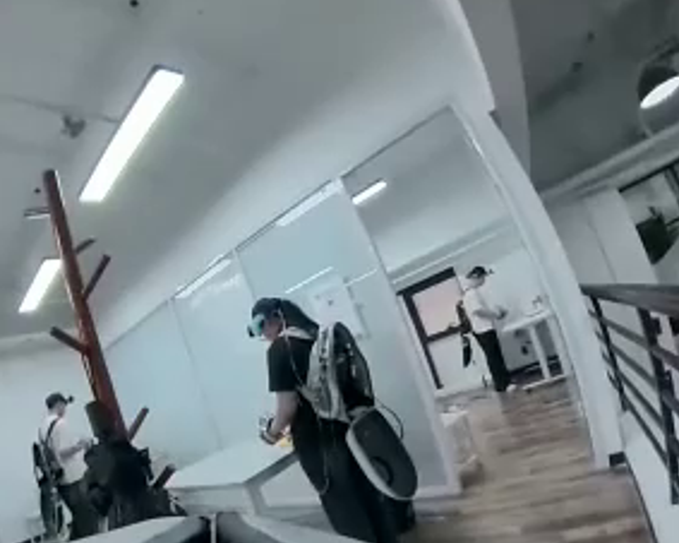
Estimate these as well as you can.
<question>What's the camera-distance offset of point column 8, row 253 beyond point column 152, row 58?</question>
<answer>0.85 m</answer>
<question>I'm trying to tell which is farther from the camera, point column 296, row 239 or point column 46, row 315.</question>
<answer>Point column 46, row 315</answer>
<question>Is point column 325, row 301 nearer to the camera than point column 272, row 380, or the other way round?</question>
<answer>Point column 272, row 380</answer>
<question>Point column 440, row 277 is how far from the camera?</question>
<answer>4.99 m</answer>
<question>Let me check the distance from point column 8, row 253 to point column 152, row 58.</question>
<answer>3.26 m</answer>
